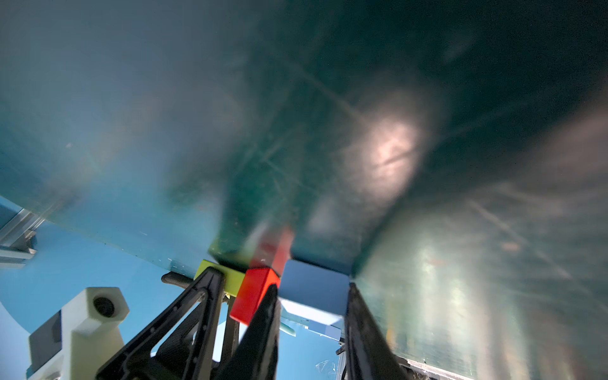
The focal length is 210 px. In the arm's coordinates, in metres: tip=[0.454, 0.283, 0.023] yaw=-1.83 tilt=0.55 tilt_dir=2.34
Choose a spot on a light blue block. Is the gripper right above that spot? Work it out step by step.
Light blue block: pixel (314, 289)
Going straight down, the gripper lands at: (313, 308)
Offset right in the picture ≈ -0.001 m
Offset up in the picture ≈ 0.016 m
Picture right, in the arm's axes = (cos(yaw), sin(yaw)) = (cos(-1.83), sin(-1.83)) = (-0.256, -0.967)
Picture up, in the arm's axes = (-sin(yaw), cos(yaw)) = (0.967, -0.256)
Move = offset right × picture right + offset up × picture up = -0.001 × (-0.256, -0.967) + 0.016 × (0.967, -0.256) = (0.016, -0.003) m
Target = tip + move = (0.454, 0.283) + (0.016, -0.003) = (0.470, 0.280) m
Distance to move = √(0.016² + (-0.003)²) = 0.016 m
Lined up (within 0.02 m)? 0.016 < 0.02, so yes
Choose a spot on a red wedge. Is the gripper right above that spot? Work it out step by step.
Red wedge: pixel (254, 293)
Going straight down, the gripper lands at: (313, 308)
Offset right in the picture ≈ -0.036 m
Offset up in the picture ≈ -0.035 m (as if seen from straight overhead; perspective puts the point's pixel above the landing spot)
Picture right, in the arm's axes = (cos(yaw), sin(yaw)) = (cos(-1.83), sin(-1.83)) = (-0.256, -0.967)
Picture up, in the arm's axes = (-sin(yaw), cos(yaw)) = (0.967, -0.256)
Move = offset right × picture right + offset up × picture up = -0.036 × (-0.256, -0.967) + (-0.035) × (0.967, -0.256) = (-0.025, 0.044) m
Target = tip + move = (0.454, 0.283) + (-0.025, 0.044) = (0.429, 0.327) m
Distance to move = √((-0.025)² + 0.044²) = 0.051 m
Lined up (within 0.02 m)? 0.051 ≥ 0.02, so no
